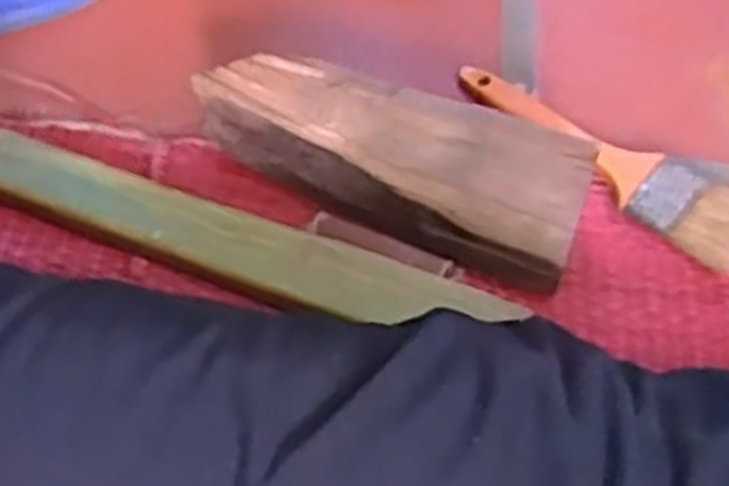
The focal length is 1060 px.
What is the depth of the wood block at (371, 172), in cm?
53.8
